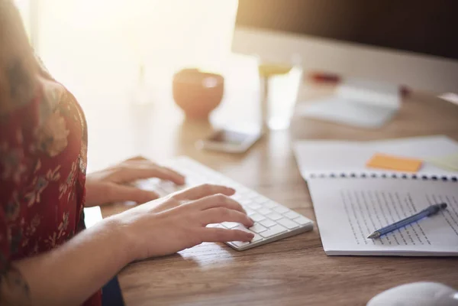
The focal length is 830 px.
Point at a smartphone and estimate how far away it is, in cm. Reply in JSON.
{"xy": [230, 140], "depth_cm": 154.8}
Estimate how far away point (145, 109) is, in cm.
178.0
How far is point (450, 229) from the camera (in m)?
1.19
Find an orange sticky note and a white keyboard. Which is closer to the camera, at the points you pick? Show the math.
Orange sticky note: pixel (394, 163), depth ≈ 143.7 cm
White keyboard: pixel (248, 198), depth ≈ 129.4 cm
Comparison: 129.4 < 143.7
Closer to the camera: white keyboard
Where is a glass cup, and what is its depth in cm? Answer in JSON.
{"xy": [278, 94], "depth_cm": 166.6}
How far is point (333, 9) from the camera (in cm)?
156.2
